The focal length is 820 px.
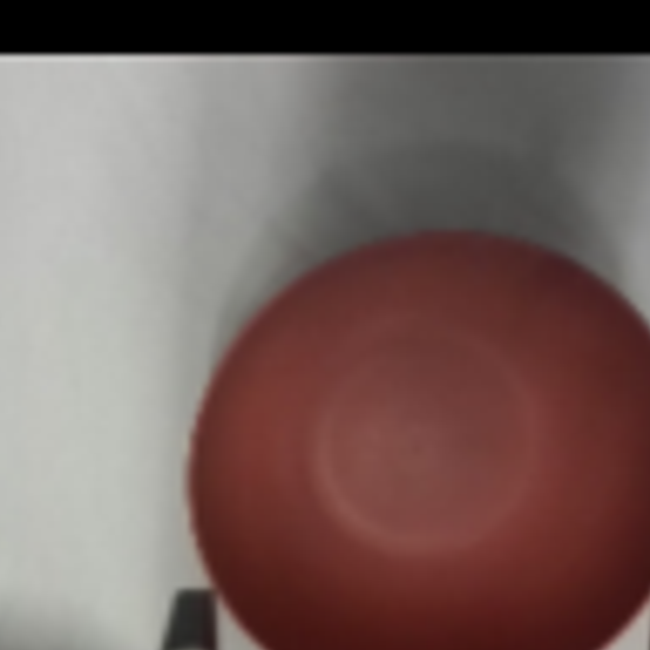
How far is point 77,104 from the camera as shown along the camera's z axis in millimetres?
333

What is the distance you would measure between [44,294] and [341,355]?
124mm

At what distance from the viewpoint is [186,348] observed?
1.114 ft

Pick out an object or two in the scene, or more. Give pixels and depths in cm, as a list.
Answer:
- pink bowl (436, 470): 33.8 cm

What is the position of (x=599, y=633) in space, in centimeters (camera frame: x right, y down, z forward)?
(10.3, 11.5, 29.7)

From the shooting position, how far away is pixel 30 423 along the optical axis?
341mm

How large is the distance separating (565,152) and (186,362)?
0.167 metres

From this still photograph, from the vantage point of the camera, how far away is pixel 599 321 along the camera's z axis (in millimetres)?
293

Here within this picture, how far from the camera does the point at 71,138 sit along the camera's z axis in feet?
1.094

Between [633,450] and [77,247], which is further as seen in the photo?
[77,247]

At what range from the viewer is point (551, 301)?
0.299 meters

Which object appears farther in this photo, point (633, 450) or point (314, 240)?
point (314, 240)

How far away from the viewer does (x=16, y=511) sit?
34.4 cm

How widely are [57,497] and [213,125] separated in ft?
0.545

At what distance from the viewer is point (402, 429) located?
1.106ft

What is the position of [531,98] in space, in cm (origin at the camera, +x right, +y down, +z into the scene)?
(7.6, -8.2, 33.4)

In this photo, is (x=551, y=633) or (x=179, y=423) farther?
(x=179, y=423)

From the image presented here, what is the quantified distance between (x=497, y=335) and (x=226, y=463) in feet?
0.379
